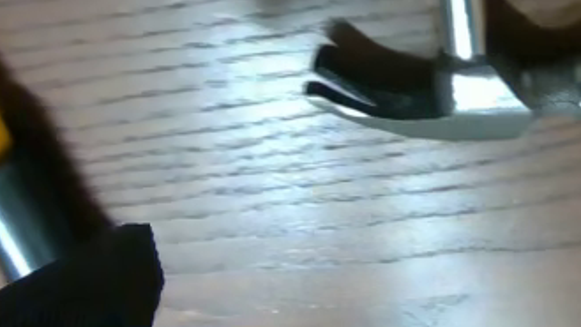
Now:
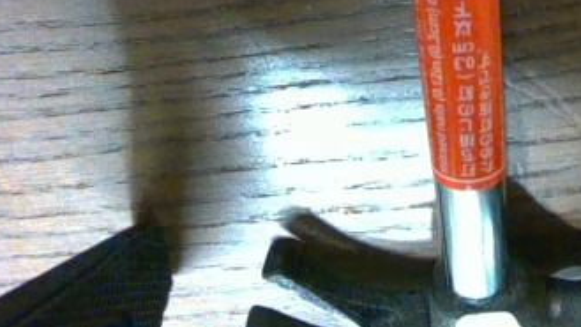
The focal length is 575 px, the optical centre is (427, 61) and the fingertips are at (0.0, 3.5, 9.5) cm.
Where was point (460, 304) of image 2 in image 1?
[456, 63]
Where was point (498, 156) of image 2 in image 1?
out of view
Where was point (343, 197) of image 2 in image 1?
[369, 6]
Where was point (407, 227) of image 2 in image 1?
[416, 31]
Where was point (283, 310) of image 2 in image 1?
[330, 86]
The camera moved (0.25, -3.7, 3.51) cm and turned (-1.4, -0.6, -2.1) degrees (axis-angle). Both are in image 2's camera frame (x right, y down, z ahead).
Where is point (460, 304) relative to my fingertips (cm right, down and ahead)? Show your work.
Same point in image 1: (456, 63)
Lens distortion: small
Without the rotation = (456, 63) rotated by (1.4, 0.6, 2.1) degrees = (462, 50)
Shift in y = 50 - 304 = -254 px
Pixels from centre = 50 - 61 = -11 px
Depth = (focal length × move down - pixels from centre × move ahead) / shift = (575 × (-3.7) - (-11) × 3.51) / (-254) = (-2127.5 - (-38.61)) / (-254) = -2088.89 / (-254) = 8.2 cm
Right of the camera = (x - centre x) × depth / focal length = (460 - 427) × 8.2 / 575 = 0.5 cm
Down from the camera = (y - centre y) × depth / focal length = (304 - 61) × 8.2 / 575 = 3.5 cm
Offset = (right, down, depth) - fingertips = (0.5, 3.5, 8.2) - (0.0, 3.5, 9.5) = (0.5, 0.0, -1.3) cm
Between the fingers? yes
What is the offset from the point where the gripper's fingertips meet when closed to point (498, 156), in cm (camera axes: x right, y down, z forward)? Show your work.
Same point in image 1: out of view, so can't triangulate
Estimated depth ≈ 7.5 cm
Right of the camera = (x - centre x) × depth / focal length = (498 - 427) × 7.5 / 575 = 0.9 cm
Down from the camera = (y - centre y) × depth / focal length = (156 - 61) × 7.5 / 575 = 1.2 cm
Offset = (right, down, depth) - fingertips = (0.9, 1.2, 7.5) - (0.0, 3.5, 9.5) = (0.9, -2.3, -2.0) cm
Between the fingers? no
